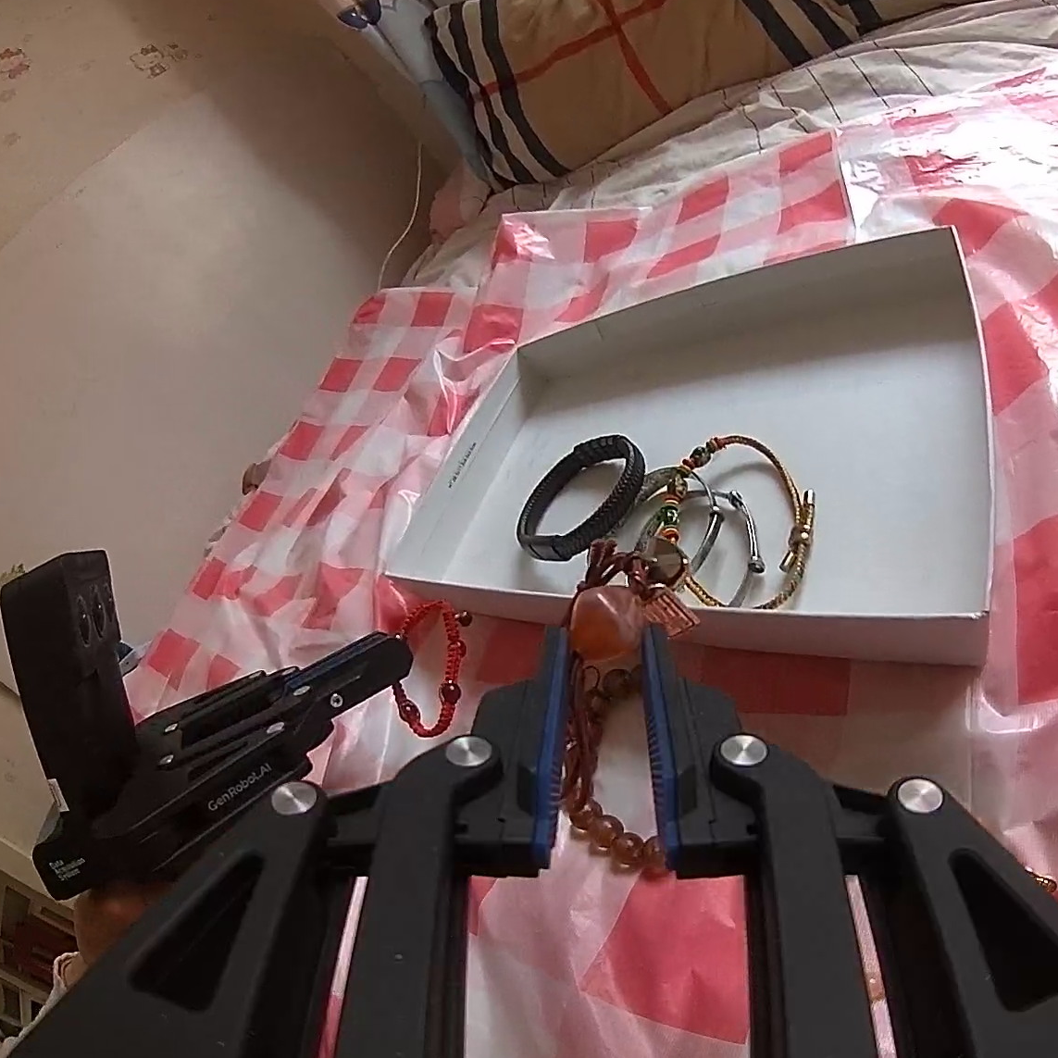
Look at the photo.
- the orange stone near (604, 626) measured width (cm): 1.7
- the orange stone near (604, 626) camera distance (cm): 12.3
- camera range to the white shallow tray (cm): 23.7
